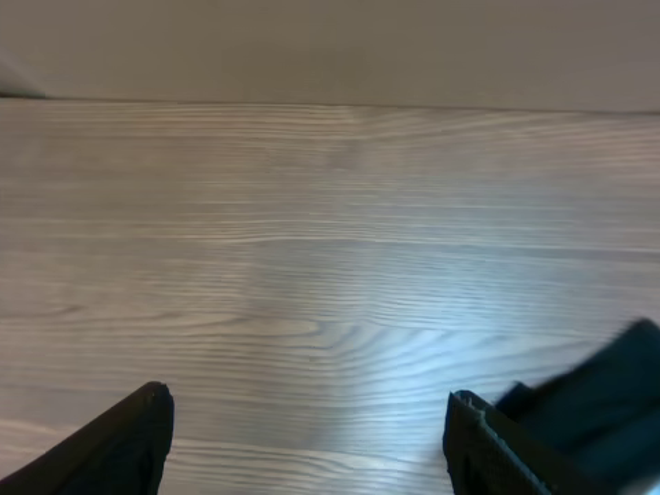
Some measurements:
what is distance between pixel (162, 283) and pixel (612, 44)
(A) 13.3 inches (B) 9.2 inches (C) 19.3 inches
(C) 19.3 inches
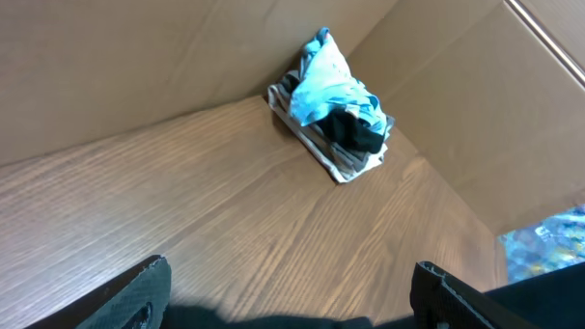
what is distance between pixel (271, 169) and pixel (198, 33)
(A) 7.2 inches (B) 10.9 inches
(B) 10.9 inches
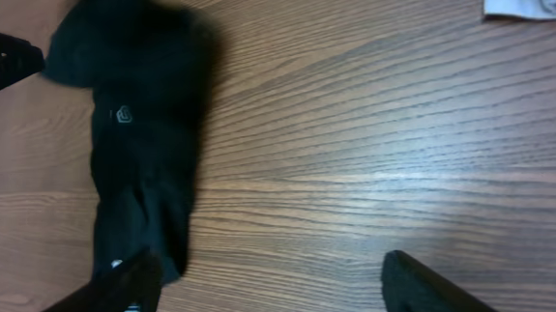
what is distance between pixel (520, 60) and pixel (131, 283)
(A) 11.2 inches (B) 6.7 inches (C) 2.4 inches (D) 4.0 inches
(A) 11.2 inches
